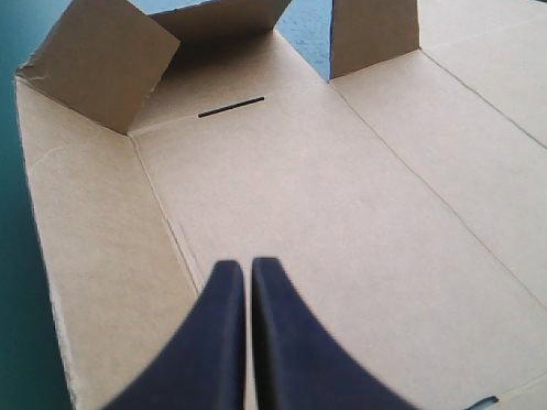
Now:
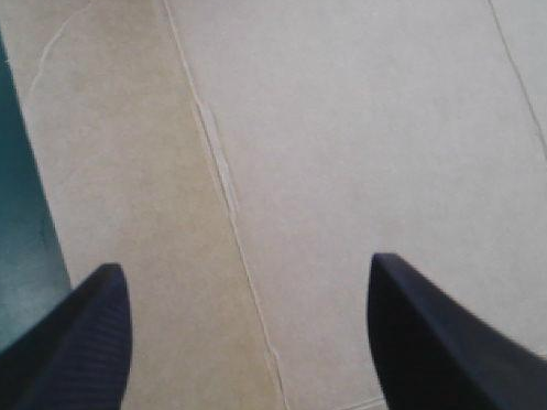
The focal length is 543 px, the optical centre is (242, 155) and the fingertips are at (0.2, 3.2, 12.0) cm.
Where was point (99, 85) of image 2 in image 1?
[87, 180]
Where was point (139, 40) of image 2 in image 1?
[121, 173]
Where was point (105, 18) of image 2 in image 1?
[96, 154]
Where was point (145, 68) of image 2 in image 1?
[125, 187]
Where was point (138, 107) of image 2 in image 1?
[117, 203]
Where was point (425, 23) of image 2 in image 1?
[341, 155]
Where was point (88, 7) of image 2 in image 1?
[84, 145]
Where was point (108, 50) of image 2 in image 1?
[97, 168]
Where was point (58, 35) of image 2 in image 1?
[60, 148]
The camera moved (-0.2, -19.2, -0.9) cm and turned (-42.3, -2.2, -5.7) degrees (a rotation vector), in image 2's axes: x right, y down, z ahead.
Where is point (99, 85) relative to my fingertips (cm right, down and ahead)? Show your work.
Same point in image 1: (87, 180)
Lens distortion: small
Corrected for the turn = (87, 180) rotated by (42.3, 2.2, 5.7) degrees = (89, -314)
Shift in y = -314 - 85 = -399 px
Pixels from centre = -314 - 155 = -469 px
Depth = (focal length * move down - pixels from centre * move ahead) / shift = (543 * (-19.2) - (-469) * (-0.9)) / (-399) = (-10425.6 - 422.1) / (-399) = -10847.7 / (-399) = 27.2 cm
Right of the camera = (x - centre x) * depth / focal length = (99 - 242) * 27.2 / 543 = -7.2 cm
Down from the camera = (y - centre y) * depth / focal length = (85 - 155) * 27.2 / 543 = -3.5 cm
Offset = (right, down, depth) - fingertips = (-7.2, -3.5, 27.2) - (0.2, 3.2, 12.0) = (-7.4, -6.7, 15.2) cm
Would closing now pinch that exact spot? no
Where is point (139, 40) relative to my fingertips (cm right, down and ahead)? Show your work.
Same point in image 1: (121, 173)
Lens distortion: small
Corrected for the turn = (121, 173) rotated by (42.3, 2.2, 5.7) degrees = (132, -322)
Shift in y = -322 - 40 = -362 px
Pixels from centre = -322 - 155 = -477 px
Depth = (focal length * move down - pixels from centre * move ahead) / shift = (543 * (-19.2) - (-477) * (-0.9)) / (-362) = (-10425.6 - 429.3) / (-362) = -10854.9 / (-362) = 30.0 cm
Right of the camera = (x - centre x) * depth / focal length = (139 - 242) * 30.0 / 543 = -5.7 cm
Down from the camera = (y - centre y) * depth / focal length = (40 - 155) * 30.0 / 543 = -6.4 cm
Offset = (right, down, depth) - fingertips = (-5.7, -6.4, 30.0) - (0.2, 3.2, 12.0) = (-5.9, -9.6, 18.0) cm
Would closing now pinch that exact spot? no
